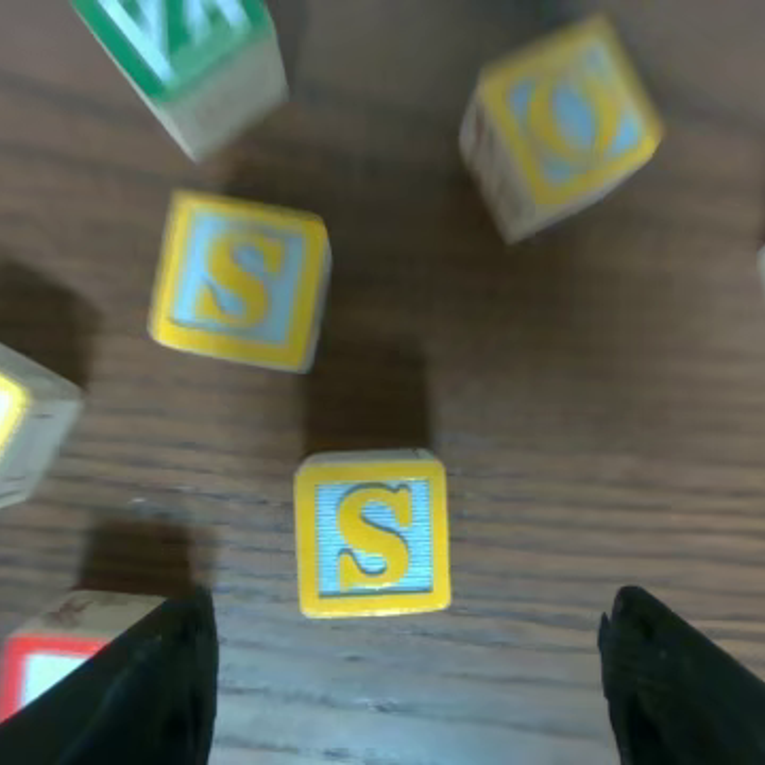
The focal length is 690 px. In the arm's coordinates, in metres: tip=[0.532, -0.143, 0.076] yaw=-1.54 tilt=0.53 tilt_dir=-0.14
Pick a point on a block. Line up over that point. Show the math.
Block: at (372, 566)
Spot straight below the gripper: (378, 568)
Gap right in the image ≈ -0.001 m
Gap up in the image ≈ 0.000 m
Image right, in the arm's axes = (cos(yaw), sin(yaw)) = (cos(-1.54), sin(-1.54)) = (0.031, -1.000)
Image up, in the arm's axes = (-sin(yaw), cos(yaw)) = (1.000, 0.031)
Move = gap right × image right + gap up × image up = -0.001 × (0.031, -1.000) + 0.000 × (1.000, 0.031) = (0.000, 0.001) m
Goal = tip + move = (0.532, -0.143) + (0.000, 0.001) = (0.532, -0.142) m
Distance to move = √(0.000² + 0.001²) = 0.001 m
Lined up to begin with (within 0.02 m)? 0.001 < 0.02, so yes
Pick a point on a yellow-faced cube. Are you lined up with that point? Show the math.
Yellow-faced cube: at (562, 130)
Spot straight below the gripper: (378, 568)
Gap right in the image ≈ 0.037 m
Gap up in the image ≈ 0.089 m
Image right, in the arm's axes = (cos(yaw), sin(yaw)) = (cos(-1.54), sin(-1.54)) = (0.031, -1.000)
Image up, in the arm's axes = (-sin(yaw), cos(yaw)) = (1.000, 0.031)
Move = gap right × image right + gap up × image up = 0.037 × (0.031, -1.000) + 0.089 × (1.000, 0.031) = (0.090, -0.034) m
Goal = tip + move = (0.532, -0.143) + (0.090, -0.034) = (0.622, -0.177) m
Distance to move = √(0.090² + (-0.034)²) = 0.096 m
Lined up (within 0.02 m)? 0.096 ≥ 0.02, so no
